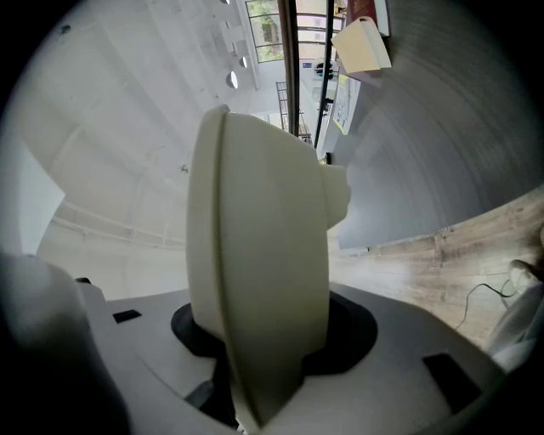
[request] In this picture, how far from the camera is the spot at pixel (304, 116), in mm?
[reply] About 4303 millimetres
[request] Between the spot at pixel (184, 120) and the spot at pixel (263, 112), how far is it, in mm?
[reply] About 3331 millimetres
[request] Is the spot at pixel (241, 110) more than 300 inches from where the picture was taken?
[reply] No
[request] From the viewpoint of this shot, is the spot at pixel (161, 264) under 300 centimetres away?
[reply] Yes
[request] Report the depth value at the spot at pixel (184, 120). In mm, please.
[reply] About 2656 millimetres
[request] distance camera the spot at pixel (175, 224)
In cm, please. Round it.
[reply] About 255 centimetres
